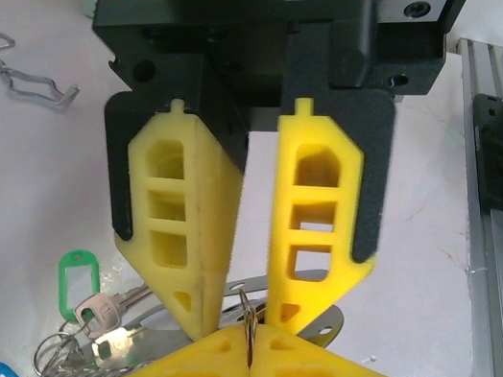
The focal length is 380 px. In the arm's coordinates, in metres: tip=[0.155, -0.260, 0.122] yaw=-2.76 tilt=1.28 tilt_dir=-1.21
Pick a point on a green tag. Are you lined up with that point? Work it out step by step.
Green tag: pixel (79, 269)
Spot straight below the gripper: below the image
Error right in the image ≈ -0.099 m
Error up in the image ≈ 0.100 m
Image right, in the arm's axes = (cos(yaw), sin(yaw)) = (cos(-2.76), sin(-2.76)) = (-0.928, -0.372)
Image up, in the arm's axes = (-sin(yaw), cos(yaw)) = (0.372, -0.928)
Move = error right × image right + error up × image up = -0.099 × (-0.928, -0.372) + 0.100 × (0.372, -0.928) = (0.129, -0.056) m
Goal = tip + move = (0.155, -0.260) + (0.129, -0.056) = (0.284, -0.316) m
Distance to move = √(0.129² + (-0.056)²) = 0.141 m
Lined up (within 0.02 m)? 0.141 ≥ 0.02, so no
